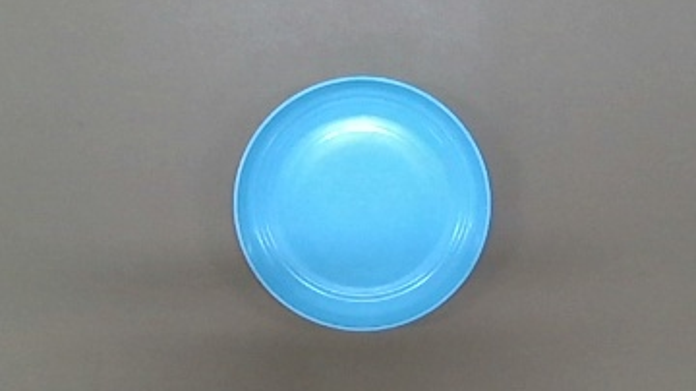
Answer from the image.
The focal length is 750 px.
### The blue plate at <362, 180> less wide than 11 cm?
No.

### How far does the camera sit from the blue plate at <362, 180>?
0.595 m.

